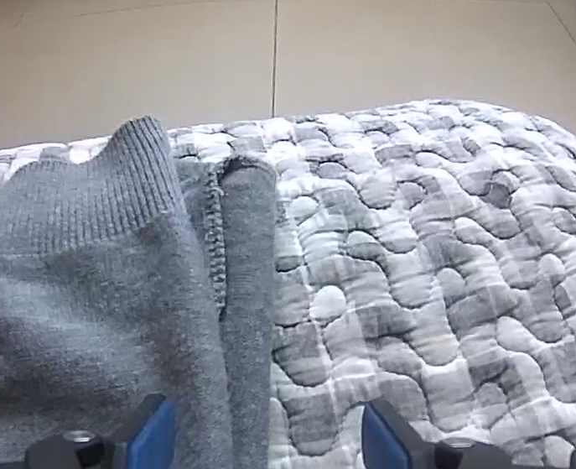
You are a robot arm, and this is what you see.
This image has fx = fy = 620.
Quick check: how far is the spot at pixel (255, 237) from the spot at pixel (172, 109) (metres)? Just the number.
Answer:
0.84
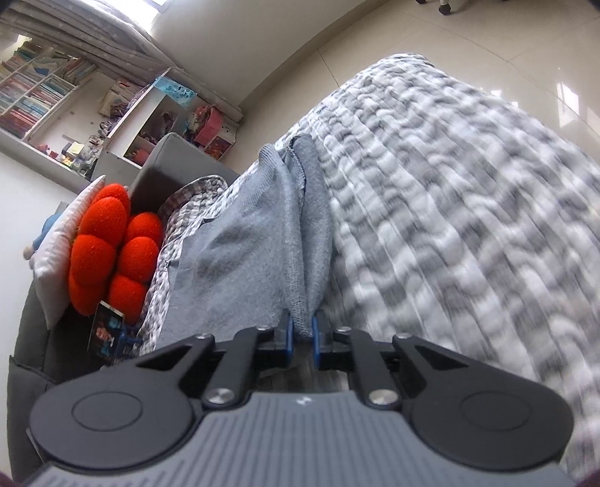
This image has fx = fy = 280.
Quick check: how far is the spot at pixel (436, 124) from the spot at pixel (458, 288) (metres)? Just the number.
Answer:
0.14
